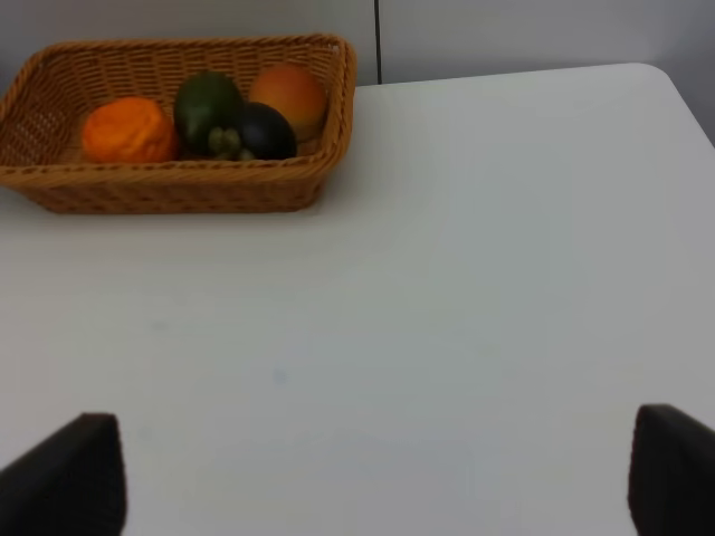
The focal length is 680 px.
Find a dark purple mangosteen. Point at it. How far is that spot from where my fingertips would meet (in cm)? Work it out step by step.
Where the fingertips would meet: pixel (374, 438), depth ~ 12.0 cm
Dark purple mangosteen: pixel (259, 131), depth ~ 51.9 cm
Forward = object depth - fingertip depth = 51.9 - 12.0 = 39.9 cm
Right of the fingertips ~ -7.9 cm
Down from the fingertips ~ -13.5 cm
Distance = sqrt(forward**2 + right**2 + down**2) = sqrt(39.9**2 + (-7.9)**2 + (-13.5)**2) = 42.9 cm
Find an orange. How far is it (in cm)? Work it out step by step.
Location: (126, 128)
Edges: (82, 130), (174, 130)
Apparent span = 174 - 82 = 92 px
Actual span ~ 7.1 cm
Distance = focal length * actual span / apparent span = 680 * 7.1 / 92 = 52.5 cm
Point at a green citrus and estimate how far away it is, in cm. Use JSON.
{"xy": [206, 103], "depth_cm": 55.8}
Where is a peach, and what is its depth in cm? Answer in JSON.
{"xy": [287, 96], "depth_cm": 57.2}
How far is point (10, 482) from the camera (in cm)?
8.5
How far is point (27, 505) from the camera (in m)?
0.081
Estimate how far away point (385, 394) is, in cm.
43.1
